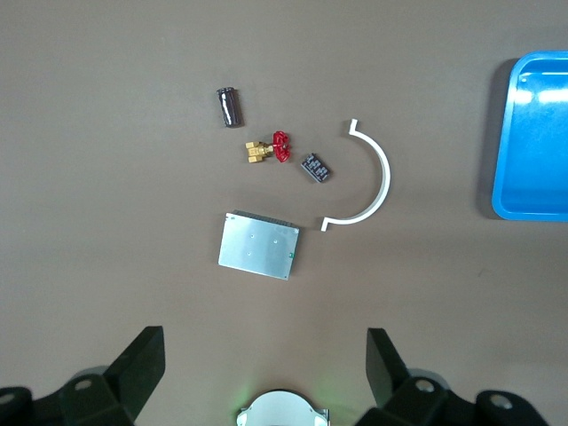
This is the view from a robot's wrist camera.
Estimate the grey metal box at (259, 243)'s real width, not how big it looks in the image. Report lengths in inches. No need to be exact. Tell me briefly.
That'd be about 5 inches.

